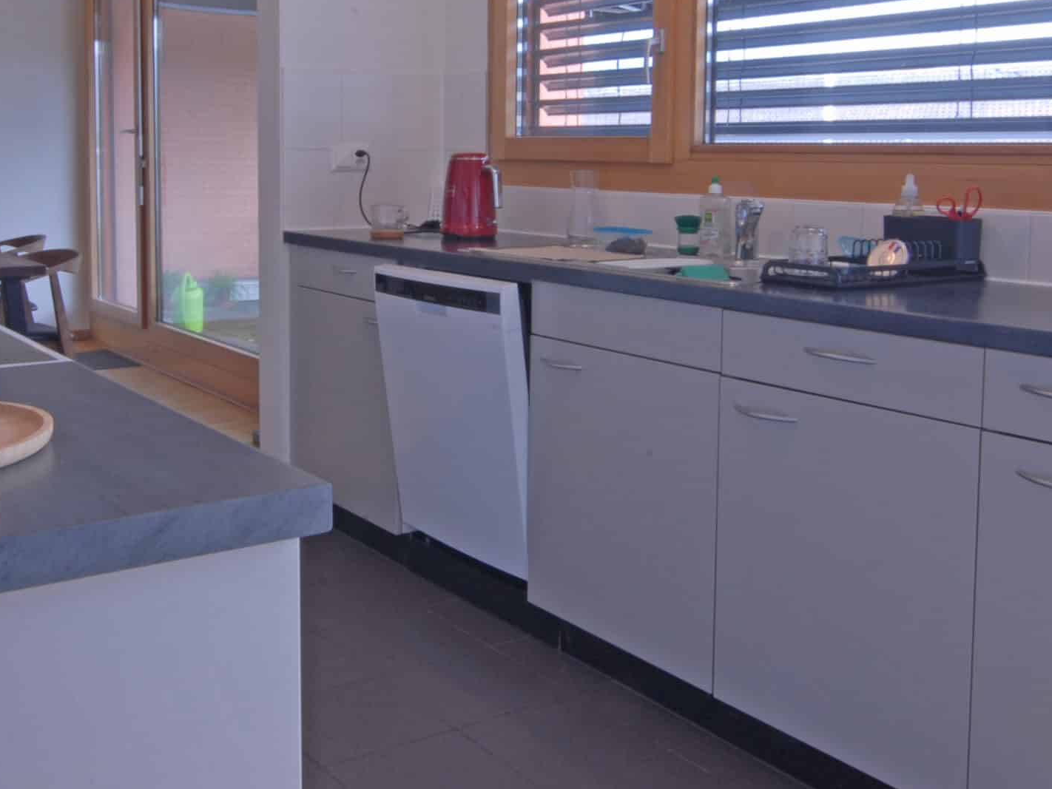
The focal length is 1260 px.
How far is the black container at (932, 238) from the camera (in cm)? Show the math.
Edge pixels: (882, 237), (981, 240)
Actual span: about 20.3 cm
Span in the image = sqrt((981 - 882)^2 + (240 - 237)^2) = 99 px
Distance = focal length * actual span / span in the image = 1260 * 20.3 / 99 = 258.4 cm
